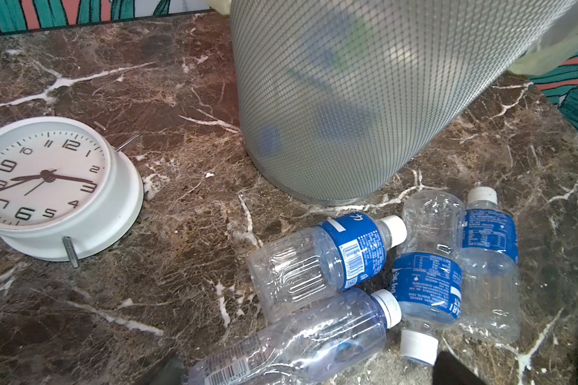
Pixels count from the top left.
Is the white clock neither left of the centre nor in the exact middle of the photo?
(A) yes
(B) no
B
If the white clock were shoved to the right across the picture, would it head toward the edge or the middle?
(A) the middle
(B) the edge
A
